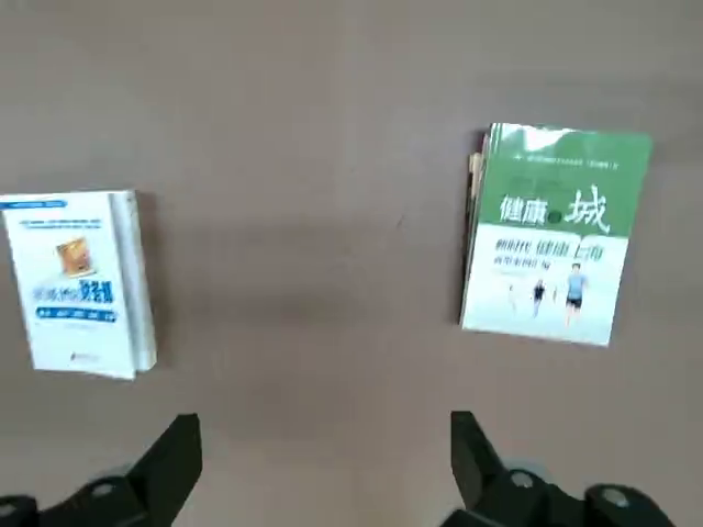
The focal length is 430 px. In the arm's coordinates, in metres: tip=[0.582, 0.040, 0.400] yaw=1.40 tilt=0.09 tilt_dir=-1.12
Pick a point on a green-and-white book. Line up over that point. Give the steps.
Green-and-white book: pixel (555, 233)
Going straight down, the gripper lands at: (369, 257)
Gap right in the image ≈ 0.212 m
Gap up in the image ≈ 0.035 m
Image right, in the arm's axes = (cos(yaw), sin(yaw)) = (cos(1.40), sin(1.40)) = (0.170, 0.985)
Image up, in the arm's axes = (-sin(yaw), cos(yaw)) = (-0.985, 0.170)
Move = gap right × image right + gap up × image up = 0.212 × (0.170, 0.985) + 0.035 × (-0.985, 0.170) = (0.002, 0.215) m
Goal = tip + move = (0.582, 0.040) + (0.002, 0.215) = (0.584, 0.255) m
Length of the move = √(0.002² + 0.215²) = 0.215 m
Lined up before moving (within 0.02 m)? 0.215 ≥ 0.02, so no
